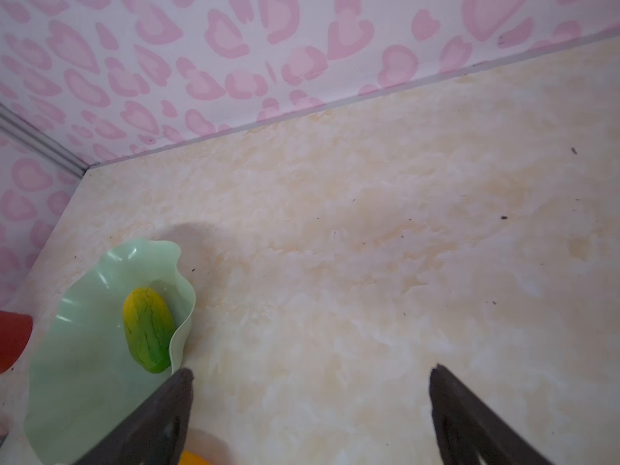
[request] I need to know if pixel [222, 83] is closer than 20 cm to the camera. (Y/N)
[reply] N
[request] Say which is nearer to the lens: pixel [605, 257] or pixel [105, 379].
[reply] Pixel [605, 257]
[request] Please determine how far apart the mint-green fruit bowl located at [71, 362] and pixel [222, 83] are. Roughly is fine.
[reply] Roughly 43 cm
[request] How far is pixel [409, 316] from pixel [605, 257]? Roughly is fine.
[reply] Roughly 16 cm
